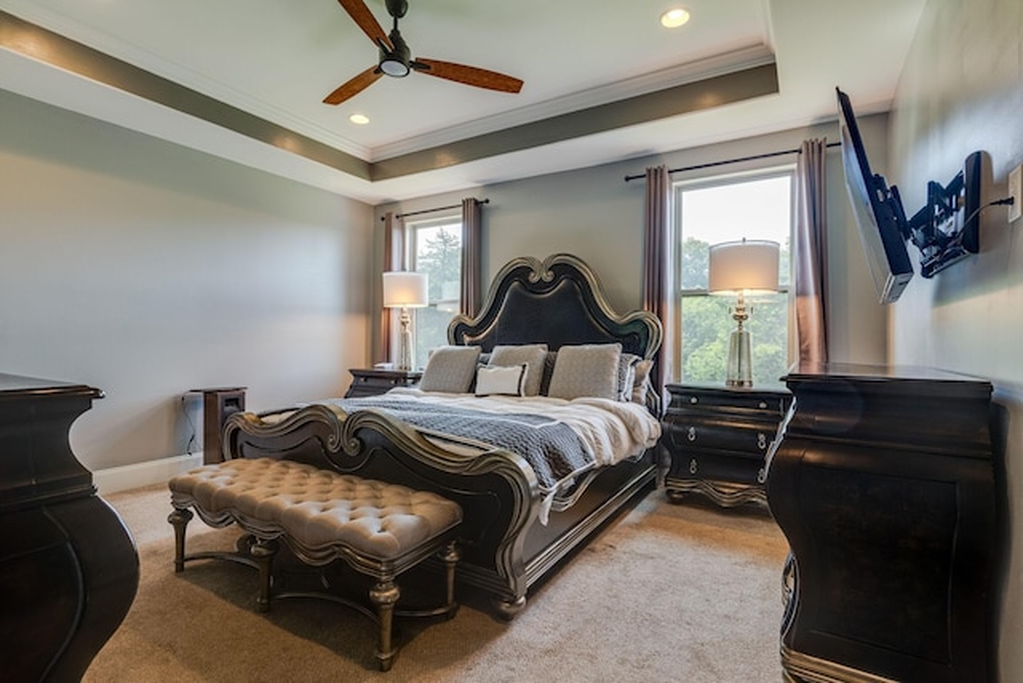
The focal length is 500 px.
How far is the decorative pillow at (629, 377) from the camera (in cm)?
367.1
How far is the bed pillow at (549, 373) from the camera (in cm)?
388.7
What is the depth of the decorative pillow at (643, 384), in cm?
379.5
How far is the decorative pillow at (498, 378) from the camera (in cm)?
375.6
